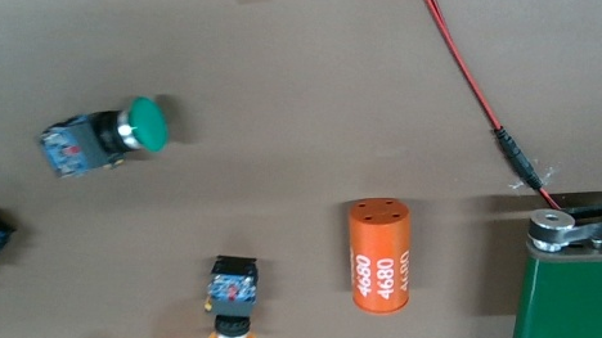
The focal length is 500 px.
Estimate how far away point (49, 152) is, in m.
0.34
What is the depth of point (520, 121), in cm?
36.3
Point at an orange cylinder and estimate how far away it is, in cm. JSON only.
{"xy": [378, 221], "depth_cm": 35.6}
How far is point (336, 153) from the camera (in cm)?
37.4
